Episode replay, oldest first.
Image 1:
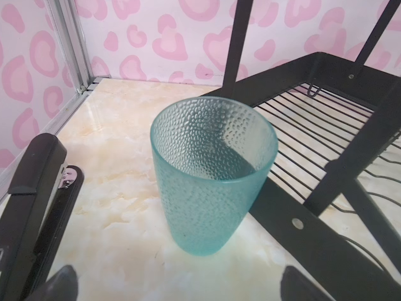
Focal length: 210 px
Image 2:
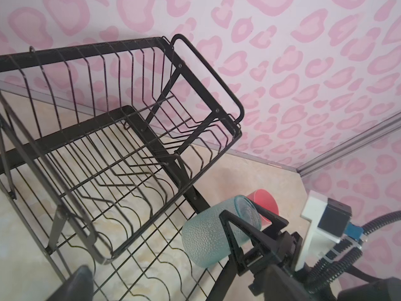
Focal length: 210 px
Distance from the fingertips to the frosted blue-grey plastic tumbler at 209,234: 10 in.
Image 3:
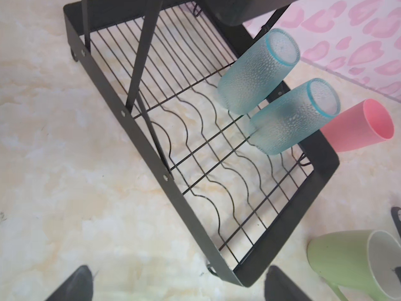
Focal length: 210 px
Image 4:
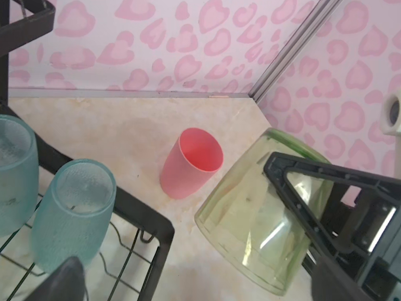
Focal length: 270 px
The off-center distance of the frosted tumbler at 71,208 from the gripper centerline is 4 in to the left.
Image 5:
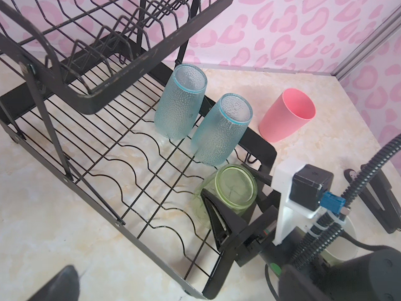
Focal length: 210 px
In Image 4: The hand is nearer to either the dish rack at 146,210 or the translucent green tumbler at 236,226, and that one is the translucent green tumbler.
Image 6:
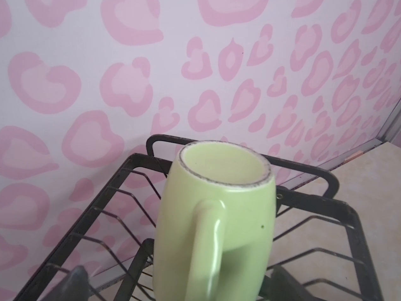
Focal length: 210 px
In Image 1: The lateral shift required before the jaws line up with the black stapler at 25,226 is 5 in to the left.
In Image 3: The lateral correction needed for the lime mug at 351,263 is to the right.
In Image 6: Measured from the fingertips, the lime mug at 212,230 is 1 in away.
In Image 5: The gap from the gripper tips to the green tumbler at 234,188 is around 9 in.
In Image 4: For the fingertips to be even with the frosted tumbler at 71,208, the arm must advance 5 in.
